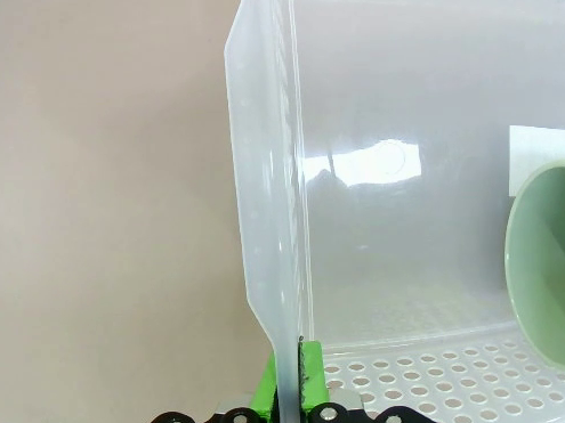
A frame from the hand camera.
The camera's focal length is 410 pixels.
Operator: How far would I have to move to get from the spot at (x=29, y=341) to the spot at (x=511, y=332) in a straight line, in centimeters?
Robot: The straight-line distance between the spot at (x=29, y=341) and the spot at (x=511, y=332) is 30.8 cm.
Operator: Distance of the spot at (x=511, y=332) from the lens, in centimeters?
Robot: From the lens, the spot at (x=511, y=332) is about 21.3 cm away.
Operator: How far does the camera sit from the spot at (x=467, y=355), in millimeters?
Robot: The depth of the spot at (x=467, y=355) is 199 mm.
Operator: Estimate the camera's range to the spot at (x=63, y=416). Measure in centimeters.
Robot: Looking through the camera, the spot at (x=63, y=416) is about 24.2 cm away.
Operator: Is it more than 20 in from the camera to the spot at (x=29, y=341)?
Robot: No.
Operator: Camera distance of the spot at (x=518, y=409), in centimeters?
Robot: Along the camera's viewing axis, the spot at (x=518, y=409) is 15.9 cm out.
